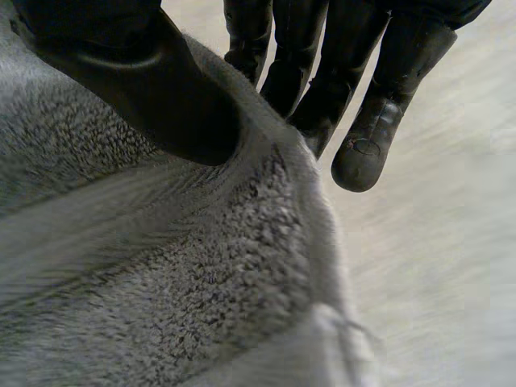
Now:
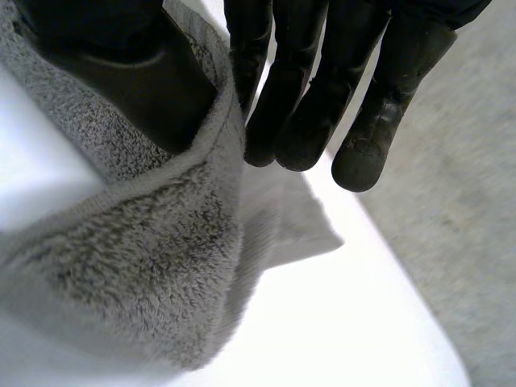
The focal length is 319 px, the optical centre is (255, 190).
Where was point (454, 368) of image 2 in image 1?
out of view
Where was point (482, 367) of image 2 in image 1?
out of view
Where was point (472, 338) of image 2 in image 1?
out of view
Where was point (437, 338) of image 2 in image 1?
out of view
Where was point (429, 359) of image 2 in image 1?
out of view
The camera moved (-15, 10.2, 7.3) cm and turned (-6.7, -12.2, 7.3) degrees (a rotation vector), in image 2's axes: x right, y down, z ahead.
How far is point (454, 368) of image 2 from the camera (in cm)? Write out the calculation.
Same point in image 1: out of view, so can't triangulate
Estimated depth ~ 52.4 cm
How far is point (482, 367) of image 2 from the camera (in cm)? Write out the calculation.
Same point in image 1: out of view, so can't triangulate
Estimated depth ~ 53.9 cm
